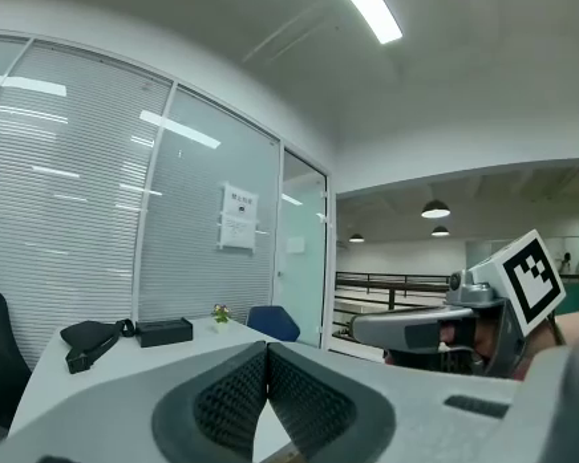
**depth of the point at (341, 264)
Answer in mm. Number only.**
5519

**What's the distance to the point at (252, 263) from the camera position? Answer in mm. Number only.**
1518

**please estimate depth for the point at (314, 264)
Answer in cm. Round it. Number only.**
223

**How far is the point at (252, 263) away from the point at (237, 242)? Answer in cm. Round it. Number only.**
22

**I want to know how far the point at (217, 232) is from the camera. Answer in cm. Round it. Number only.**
130

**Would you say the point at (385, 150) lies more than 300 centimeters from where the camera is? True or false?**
False

